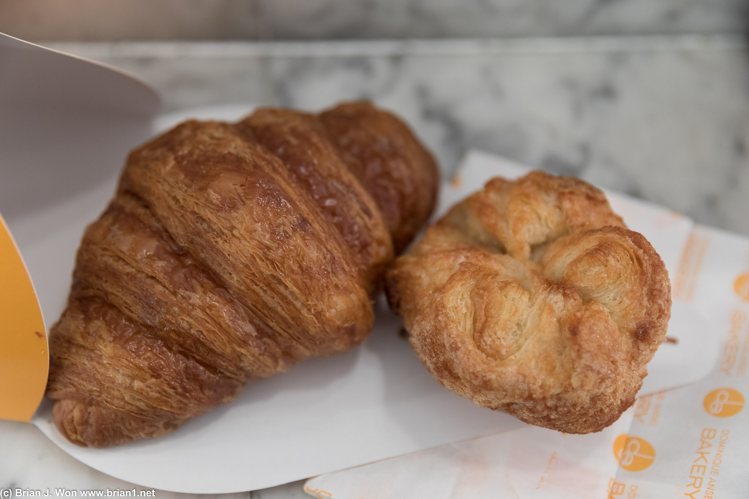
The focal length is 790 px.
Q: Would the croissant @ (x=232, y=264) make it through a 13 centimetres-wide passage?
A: yes
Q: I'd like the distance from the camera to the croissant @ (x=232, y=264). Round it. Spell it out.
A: twenty-three centimetres
